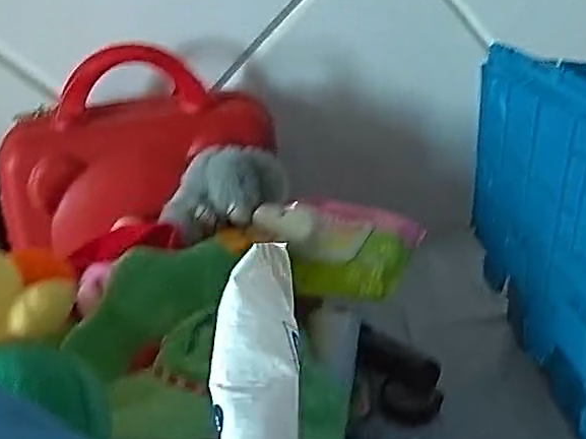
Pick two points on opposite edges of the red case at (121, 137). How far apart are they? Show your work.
Real size ≈ 23.2 cm
Edges: (2, 209), (205, 87)
Size in the image = √((205 − 2)² + (209 − 87)²) = 237 px
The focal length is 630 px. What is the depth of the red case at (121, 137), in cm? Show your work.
Distance = focal length × real size ÷ size in the image = 630 × 23.2 ÷ 237 = 61.7 cm
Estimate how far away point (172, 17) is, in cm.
64.7
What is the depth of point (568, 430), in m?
0.471
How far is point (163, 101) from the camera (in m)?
0.601
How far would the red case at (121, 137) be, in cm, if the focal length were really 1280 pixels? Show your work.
Distance = focal length × real size ÷ size in the image = 1280 × 23.2 ÷ 237 = 125.3 cm
